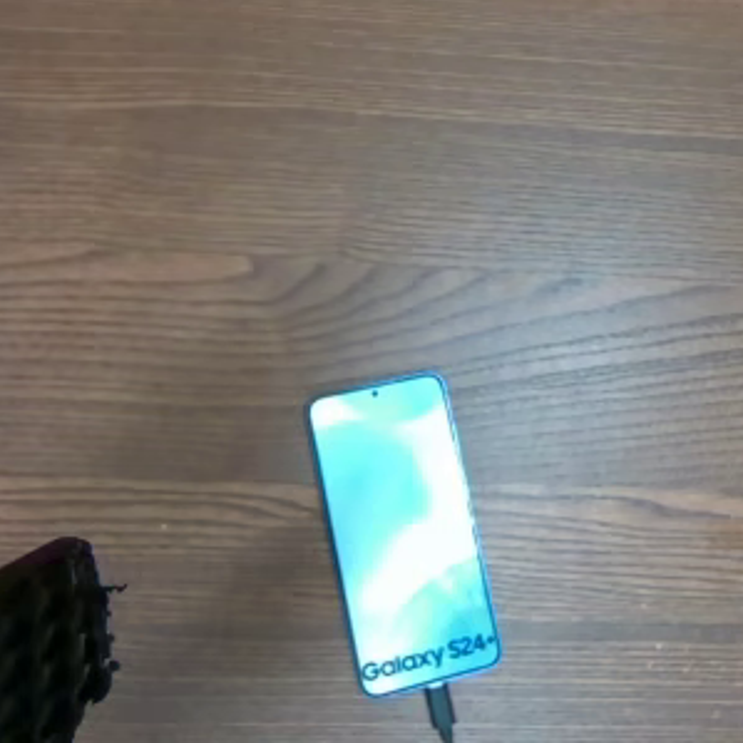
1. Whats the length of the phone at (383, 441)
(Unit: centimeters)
15.5 cm.
